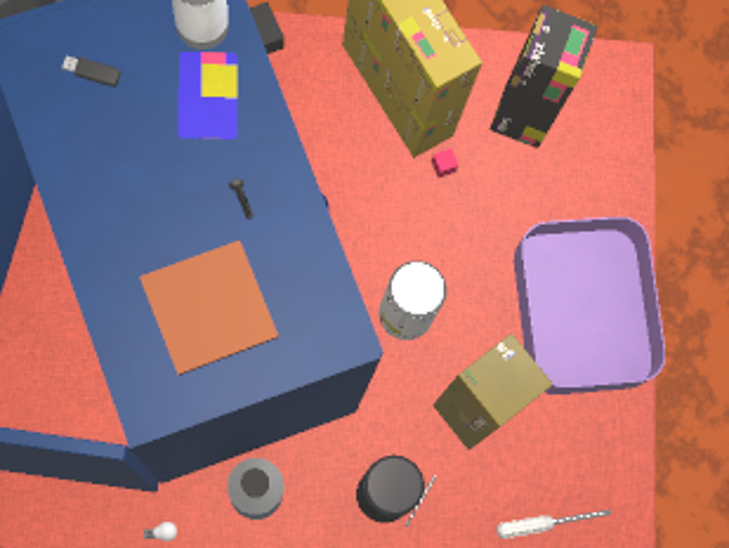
The card at column 206, row 95 is at a depth of 1.14 m.
The bottle at column 255, row 487 sits 1.23 m from the camera.
The estimated depth of the can at column 411, row 301 from the camera is 1.31 m.
The spot at pixel column 178, row 253 sits 1.09 m from the camera.
Along the camera's viewing axis, the spot at pixel column 152, row 485 is 1.29 m out.
Taking depth into account, the tray at column 590, row 303 and the card at column 206, row 95 are 0.57 m apart.
The distance from the camera to the tray at column 590, row 303 is 1.45 m.
Measured point to point, the can at column 411, row 301 and the spot at pixel column 152, row 485 are 0.35 m apart.
